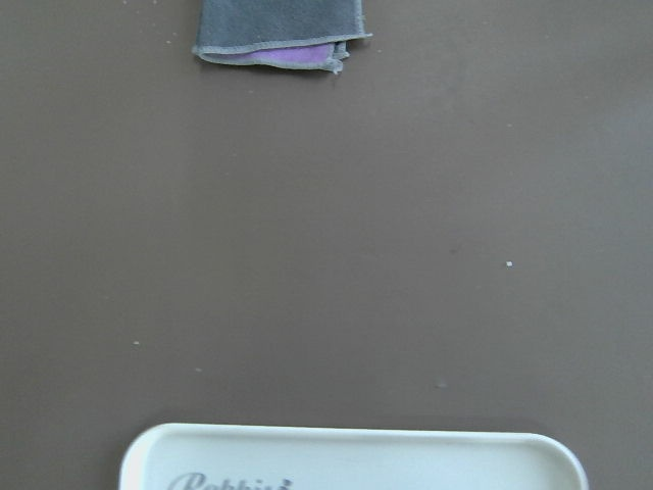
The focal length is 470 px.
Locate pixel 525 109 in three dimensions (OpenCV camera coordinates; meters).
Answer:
(0.145, -0.098, 0.346)

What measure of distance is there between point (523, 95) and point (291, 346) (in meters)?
0.251

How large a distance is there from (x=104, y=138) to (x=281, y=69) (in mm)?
151

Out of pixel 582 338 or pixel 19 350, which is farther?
pixel 19 350

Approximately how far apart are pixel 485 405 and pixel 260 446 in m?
0.156

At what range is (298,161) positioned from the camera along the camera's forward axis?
14.09 inches

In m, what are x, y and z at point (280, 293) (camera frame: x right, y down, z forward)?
(-0.035, 0.037, 0.344)

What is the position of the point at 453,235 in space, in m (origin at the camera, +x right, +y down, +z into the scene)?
(0.090, -0.006, 0.338)

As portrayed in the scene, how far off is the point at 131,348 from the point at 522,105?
340mm

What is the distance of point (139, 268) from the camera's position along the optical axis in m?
0.358

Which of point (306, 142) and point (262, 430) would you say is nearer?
point (262, 430)

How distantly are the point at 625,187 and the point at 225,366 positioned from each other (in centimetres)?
31.1

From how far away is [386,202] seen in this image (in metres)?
0.346

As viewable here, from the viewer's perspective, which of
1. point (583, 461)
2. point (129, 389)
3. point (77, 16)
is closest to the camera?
point (583, 461)

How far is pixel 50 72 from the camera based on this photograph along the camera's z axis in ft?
1.284

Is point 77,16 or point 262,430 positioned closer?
point 262,430

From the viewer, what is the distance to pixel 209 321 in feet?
1.137

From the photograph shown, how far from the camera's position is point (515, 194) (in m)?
0.338

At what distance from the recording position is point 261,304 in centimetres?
34.5

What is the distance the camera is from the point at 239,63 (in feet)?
1.204

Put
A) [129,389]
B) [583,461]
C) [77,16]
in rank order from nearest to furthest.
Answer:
1. [583,461]
2. [129,389]
3. [77,16]

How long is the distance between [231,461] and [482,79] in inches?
13.02

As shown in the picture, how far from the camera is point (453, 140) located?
34.8cm
